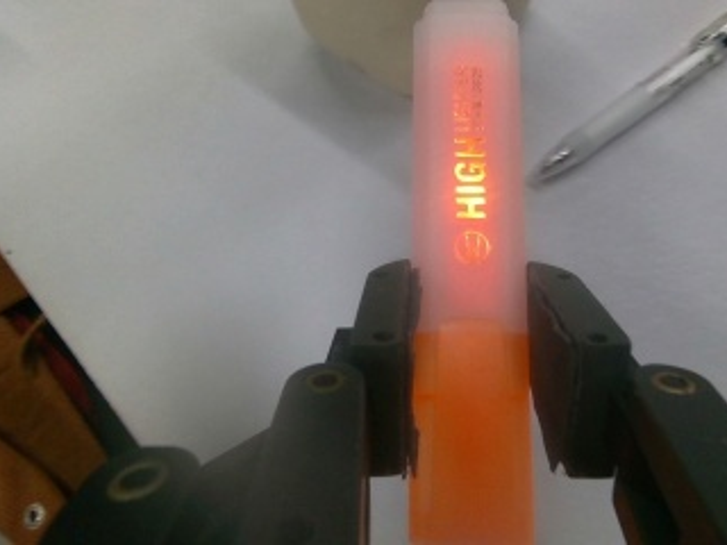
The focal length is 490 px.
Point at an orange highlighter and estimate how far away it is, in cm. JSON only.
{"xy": [469, 505], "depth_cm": 7.7}
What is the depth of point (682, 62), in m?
0.189
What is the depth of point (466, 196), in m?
0.088
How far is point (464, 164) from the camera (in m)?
0.089
